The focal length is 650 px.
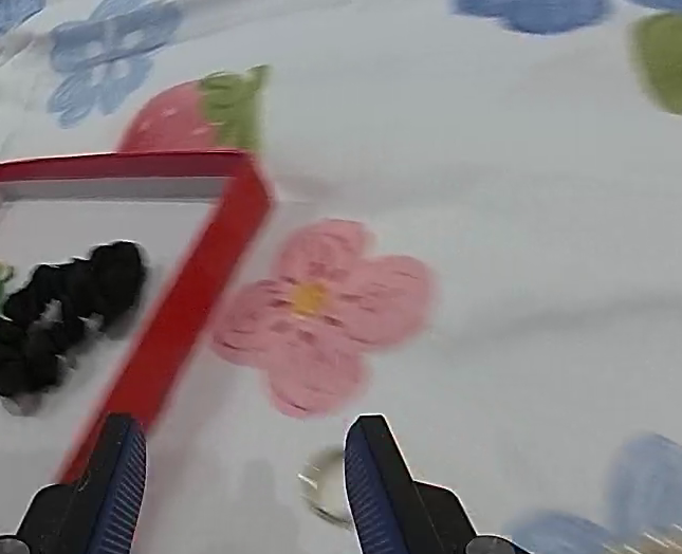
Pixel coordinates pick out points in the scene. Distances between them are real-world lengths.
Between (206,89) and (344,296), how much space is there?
0.154 m

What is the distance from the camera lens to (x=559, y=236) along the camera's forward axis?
0.719 ft

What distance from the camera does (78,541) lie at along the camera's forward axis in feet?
0.257

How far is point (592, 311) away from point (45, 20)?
41.1 centimetres

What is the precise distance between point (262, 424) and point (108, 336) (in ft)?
0.295

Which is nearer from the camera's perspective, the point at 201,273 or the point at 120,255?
the point at 201,273

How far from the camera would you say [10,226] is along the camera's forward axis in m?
0.335

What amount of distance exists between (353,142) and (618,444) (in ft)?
0.539

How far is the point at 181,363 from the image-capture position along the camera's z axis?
23.5 centimetres

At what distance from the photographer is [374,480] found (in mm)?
104

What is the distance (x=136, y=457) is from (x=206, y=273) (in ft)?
0.457

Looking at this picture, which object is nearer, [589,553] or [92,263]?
[589,553]

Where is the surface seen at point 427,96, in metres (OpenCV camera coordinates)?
(0.039, -0.078, 0.275)

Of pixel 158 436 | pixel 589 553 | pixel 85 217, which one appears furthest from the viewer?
pixel 85 217

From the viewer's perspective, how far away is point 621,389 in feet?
0.600

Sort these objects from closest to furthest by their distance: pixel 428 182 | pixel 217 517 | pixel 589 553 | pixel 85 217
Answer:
pixel 589 553, pixel 217 517, pixel 428 182, pixel 85 217

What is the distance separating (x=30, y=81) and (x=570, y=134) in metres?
0.361

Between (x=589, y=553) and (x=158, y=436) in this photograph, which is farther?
(x=158, y=436)

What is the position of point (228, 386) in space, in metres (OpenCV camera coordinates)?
(-0.039, 0.039, 0.228)

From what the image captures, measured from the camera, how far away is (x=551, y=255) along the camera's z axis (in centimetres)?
21.6

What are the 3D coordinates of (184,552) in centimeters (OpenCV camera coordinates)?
(-4.8, 8.9, 19.1)

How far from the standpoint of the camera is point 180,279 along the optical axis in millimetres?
229

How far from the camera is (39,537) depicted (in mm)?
79
